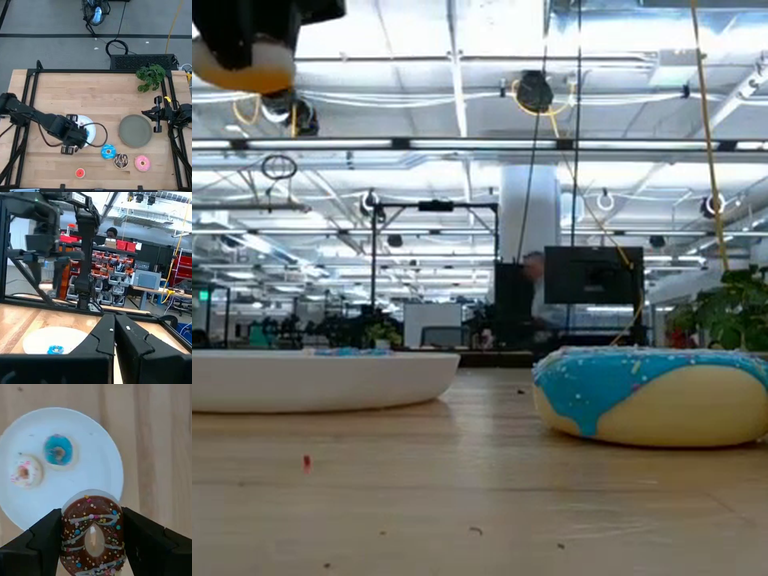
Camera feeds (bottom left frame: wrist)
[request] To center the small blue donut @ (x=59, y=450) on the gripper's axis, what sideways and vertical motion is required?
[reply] 2.9 centimeters to the left, 1.4 centimeters up
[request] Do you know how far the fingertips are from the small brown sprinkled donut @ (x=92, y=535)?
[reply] ~2.3 centimeters
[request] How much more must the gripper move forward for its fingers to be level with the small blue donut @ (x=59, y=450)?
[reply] ~14.7 centimeters
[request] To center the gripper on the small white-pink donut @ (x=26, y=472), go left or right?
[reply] left
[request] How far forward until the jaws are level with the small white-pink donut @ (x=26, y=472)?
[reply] ~15.2 centimeters
